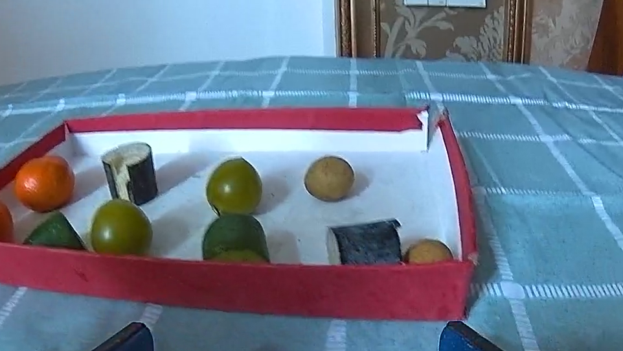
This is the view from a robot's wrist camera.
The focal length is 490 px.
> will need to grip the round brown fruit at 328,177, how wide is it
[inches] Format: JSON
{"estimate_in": 1.1}
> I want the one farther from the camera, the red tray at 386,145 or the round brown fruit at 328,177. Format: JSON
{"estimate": "red tray"}
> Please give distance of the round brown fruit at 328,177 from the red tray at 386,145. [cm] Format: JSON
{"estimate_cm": 8.6}
